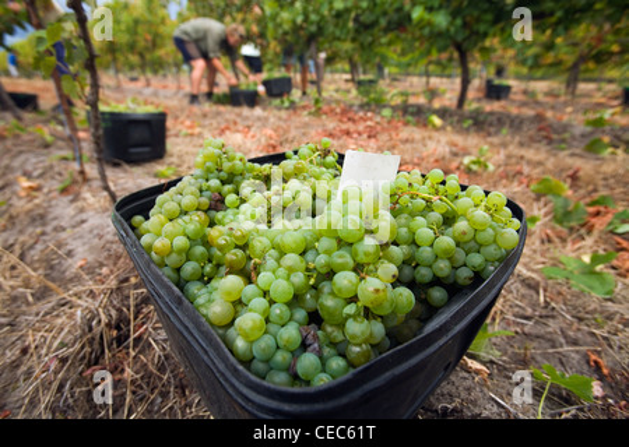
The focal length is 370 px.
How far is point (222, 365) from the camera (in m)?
0.485
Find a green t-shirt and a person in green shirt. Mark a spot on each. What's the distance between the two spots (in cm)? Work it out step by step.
Green t-shirt: at (206, 37), depth: about 477.4 cm
Person in green shirt: at (208, 52), depth: about 489.5 cm
Gap across the image: about 14.1 cm
Depth gap = 489.5 - 477.4 = 12.1 cm
Straight-line distance = sqrt(gap across the image^2 + depth gap^2) = sqrt(14.1^2 + 12.1^2) = 18.6 cm
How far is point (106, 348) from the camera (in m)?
1.083
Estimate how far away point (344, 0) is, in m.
4.224
